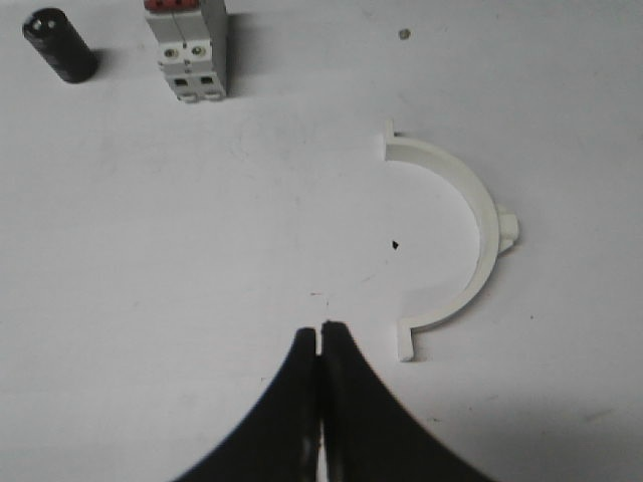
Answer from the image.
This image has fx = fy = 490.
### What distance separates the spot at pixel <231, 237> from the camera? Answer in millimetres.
314 millimetres

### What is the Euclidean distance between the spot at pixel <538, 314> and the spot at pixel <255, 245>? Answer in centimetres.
17.1 centimetres

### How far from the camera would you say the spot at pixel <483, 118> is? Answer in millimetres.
334 millimetres

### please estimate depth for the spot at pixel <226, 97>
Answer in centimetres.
35.3 centimetres

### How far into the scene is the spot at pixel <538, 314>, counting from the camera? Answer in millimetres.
284 millimetres

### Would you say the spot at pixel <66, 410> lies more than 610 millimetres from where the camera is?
nope

